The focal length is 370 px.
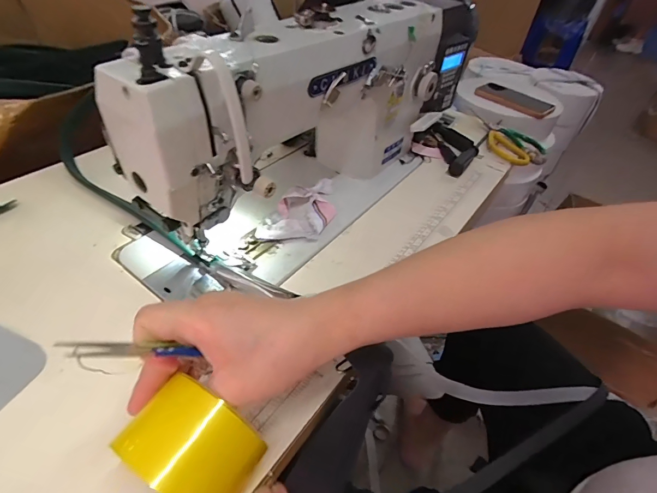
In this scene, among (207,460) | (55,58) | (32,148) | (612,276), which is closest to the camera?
(207,460)

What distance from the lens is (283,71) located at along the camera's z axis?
13.32 inches

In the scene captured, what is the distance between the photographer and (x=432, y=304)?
0.273 meters

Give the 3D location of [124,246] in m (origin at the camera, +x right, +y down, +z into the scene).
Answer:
(-0.246, 0.000, 0.443)

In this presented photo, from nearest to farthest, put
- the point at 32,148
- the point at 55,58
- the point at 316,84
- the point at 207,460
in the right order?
the point at 207,460, the point at 316,84, the point at 32,148, the point at 55,58

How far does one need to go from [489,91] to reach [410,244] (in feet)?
1.951

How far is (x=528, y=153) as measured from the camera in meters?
0.665

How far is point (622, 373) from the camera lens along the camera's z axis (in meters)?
0.784

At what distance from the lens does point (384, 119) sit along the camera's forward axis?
1.736 ft

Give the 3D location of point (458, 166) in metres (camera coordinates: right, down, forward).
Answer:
(0.208, -0.128, 0.589)

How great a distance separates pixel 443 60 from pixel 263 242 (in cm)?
39.0

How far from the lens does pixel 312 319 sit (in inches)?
9.74

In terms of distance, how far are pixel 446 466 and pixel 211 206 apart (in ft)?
3.232

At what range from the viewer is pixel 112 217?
47.6cm

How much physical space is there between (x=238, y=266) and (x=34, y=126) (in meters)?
0.378

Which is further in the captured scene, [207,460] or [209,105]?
[209,105]

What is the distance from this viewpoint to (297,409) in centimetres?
31.6

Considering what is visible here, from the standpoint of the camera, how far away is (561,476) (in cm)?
39.5

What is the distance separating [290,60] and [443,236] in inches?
11.85

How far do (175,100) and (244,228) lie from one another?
9.35 inches

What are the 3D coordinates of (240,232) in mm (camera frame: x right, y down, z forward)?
(-118, -19, 494)

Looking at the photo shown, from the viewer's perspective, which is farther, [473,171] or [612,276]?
[473,171]

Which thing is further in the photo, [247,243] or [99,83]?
[247,243]
